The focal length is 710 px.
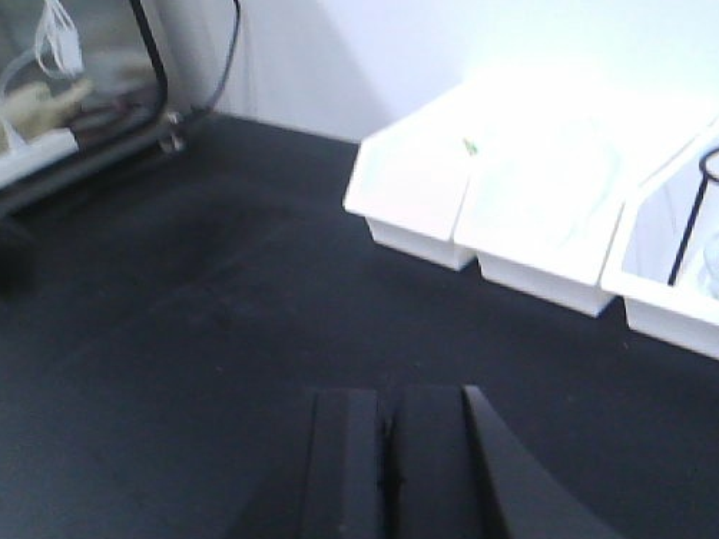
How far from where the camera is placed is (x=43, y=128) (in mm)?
1111

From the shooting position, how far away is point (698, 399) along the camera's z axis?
0.540m

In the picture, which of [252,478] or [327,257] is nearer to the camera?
[252,478]

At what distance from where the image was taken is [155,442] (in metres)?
0.624

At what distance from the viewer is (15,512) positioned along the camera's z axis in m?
0.590

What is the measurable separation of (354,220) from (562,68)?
0.305m

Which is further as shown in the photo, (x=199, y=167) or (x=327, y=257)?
(x=199, y=167)

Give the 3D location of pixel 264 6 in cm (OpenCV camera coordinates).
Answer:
(-14.7, -40.8, 109.3)

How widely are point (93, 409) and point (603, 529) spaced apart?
2.196 feet

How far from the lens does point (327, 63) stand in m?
1.056

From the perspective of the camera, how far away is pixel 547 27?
0.767 metres

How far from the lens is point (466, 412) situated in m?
0.109

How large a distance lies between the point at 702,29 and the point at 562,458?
1.393 feet

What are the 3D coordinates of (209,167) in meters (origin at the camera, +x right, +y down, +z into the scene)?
(-0.239, -0.164, 1.134)

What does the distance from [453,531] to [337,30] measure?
3.260 ft

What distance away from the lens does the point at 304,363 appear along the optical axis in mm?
673

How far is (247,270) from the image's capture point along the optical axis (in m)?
0.840

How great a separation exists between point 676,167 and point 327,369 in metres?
0.362

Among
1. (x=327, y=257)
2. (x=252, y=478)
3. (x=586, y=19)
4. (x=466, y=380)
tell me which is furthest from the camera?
(x=327, y=257)

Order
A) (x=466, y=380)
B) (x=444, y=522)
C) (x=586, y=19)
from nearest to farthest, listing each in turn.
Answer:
(x=444, y=522), (x=466, y=380), (x=586, y=19)

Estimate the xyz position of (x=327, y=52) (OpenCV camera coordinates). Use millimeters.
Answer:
(-48, -322, 1043)

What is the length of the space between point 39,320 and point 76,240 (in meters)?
0.195

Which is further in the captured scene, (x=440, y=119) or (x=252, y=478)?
(x=440, y=119)
